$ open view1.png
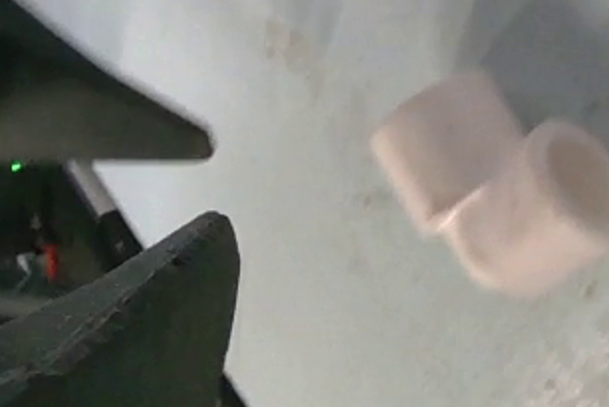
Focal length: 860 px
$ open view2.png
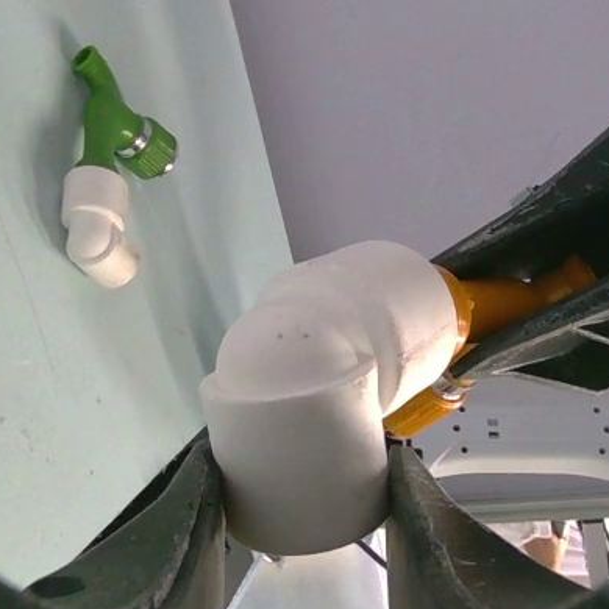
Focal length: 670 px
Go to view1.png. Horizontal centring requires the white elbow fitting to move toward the left.
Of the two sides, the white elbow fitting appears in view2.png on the left.
